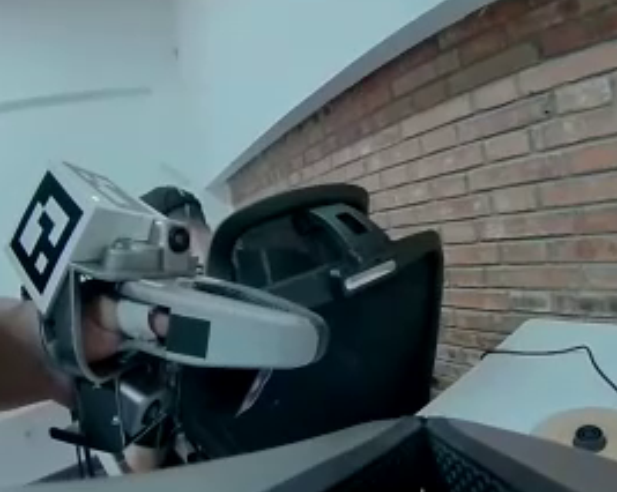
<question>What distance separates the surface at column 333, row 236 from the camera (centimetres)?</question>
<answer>45.6 centimetres</answer>
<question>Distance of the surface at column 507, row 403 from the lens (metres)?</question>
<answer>0.431 metres</answer>
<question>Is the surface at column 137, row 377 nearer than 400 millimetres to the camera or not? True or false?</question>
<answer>true</answer>
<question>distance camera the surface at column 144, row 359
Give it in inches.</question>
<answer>8.7 inches</answer>
